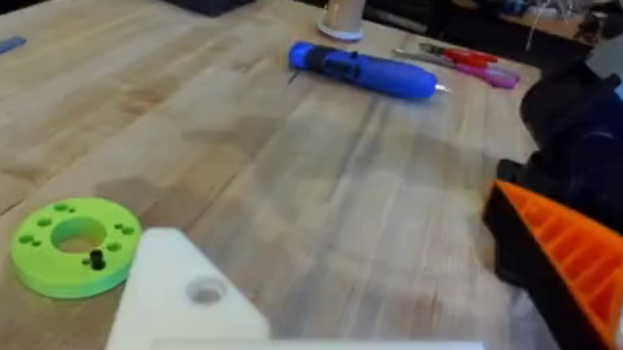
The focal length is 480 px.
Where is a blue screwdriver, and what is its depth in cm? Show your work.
Pixel: (385, 75)
Edges: (288, 54), (447, 90)
Span in pixels = √((447 - 288)² + (90 - 54)²) = 163 px
True span ≈ 23.6 cm
Distance = focal length × true span / span in pixels = 480 × 23.6 / 163 = 69.5 cm
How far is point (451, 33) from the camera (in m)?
1.677
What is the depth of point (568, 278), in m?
0.126
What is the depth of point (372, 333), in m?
0.342
